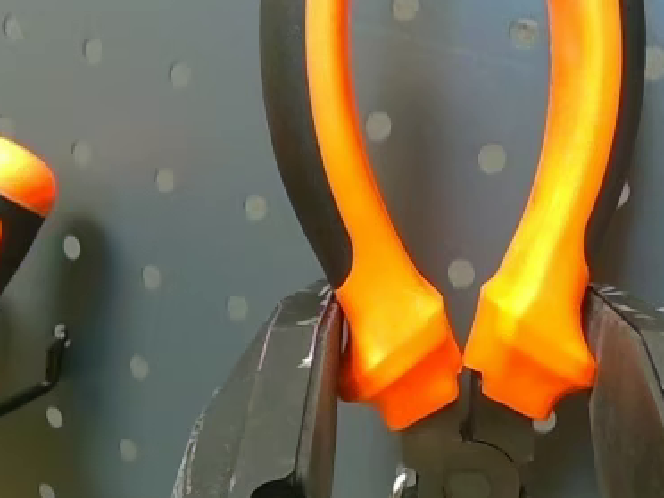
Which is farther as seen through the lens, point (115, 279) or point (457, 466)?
point (115, 279)

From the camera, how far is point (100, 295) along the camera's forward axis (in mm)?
193

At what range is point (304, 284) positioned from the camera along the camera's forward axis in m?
0.166

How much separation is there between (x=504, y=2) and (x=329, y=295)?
6.7 cm

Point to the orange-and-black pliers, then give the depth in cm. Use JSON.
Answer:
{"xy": [573, 107], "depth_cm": 11.2}

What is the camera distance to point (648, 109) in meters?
0.127

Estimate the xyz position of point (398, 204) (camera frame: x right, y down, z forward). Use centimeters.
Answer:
(1.5, -1.0, 15.3)

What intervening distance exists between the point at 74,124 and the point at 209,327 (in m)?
0.062

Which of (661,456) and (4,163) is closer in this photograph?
(661,456)

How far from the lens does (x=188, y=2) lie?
6.60 inches

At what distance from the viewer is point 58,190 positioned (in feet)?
0.631

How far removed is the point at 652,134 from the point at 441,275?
5.1cm

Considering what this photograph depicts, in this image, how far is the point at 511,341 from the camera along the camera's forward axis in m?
0.117

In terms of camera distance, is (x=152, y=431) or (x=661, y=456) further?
(x=152, y=431)

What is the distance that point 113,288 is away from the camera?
19.0 centimetres

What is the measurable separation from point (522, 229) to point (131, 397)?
4.78 inches

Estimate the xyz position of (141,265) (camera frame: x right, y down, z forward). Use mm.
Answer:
(-48, 4, 185)

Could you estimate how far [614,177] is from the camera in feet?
0.375
